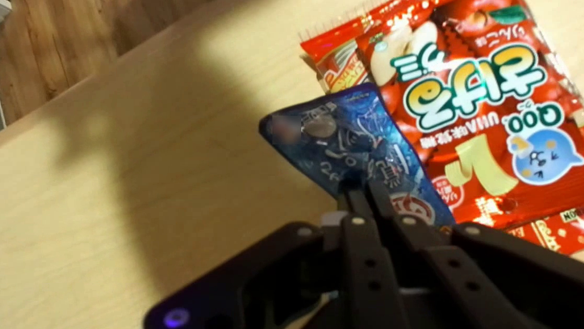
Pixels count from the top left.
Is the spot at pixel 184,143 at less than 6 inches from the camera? No.
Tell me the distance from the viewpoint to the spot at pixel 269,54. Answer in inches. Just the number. 12.7
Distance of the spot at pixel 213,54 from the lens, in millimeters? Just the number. 340
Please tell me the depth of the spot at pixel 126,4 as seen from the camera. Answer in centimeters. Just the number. 127.9
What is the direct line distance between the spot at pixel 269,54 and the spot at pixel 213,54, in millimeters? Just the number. 54
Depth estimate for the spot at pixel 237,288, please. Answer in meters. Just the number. 0.094
